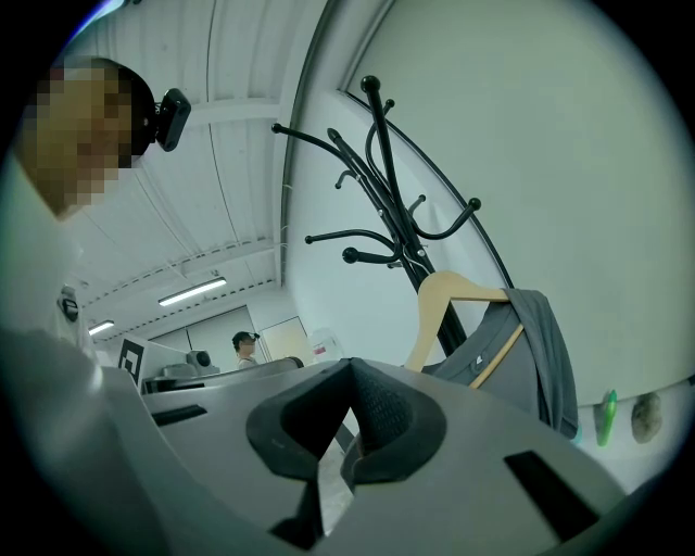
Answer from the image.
sensor-to-black coat rack at (x=402, y=235) distance = 27cm
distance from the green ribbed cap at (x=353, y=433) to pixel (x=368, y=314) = green ribbed cap not found
far object pixel (x=354, y=158) vs pixel (x=376, y=290) = pixel (x=376, y=290)
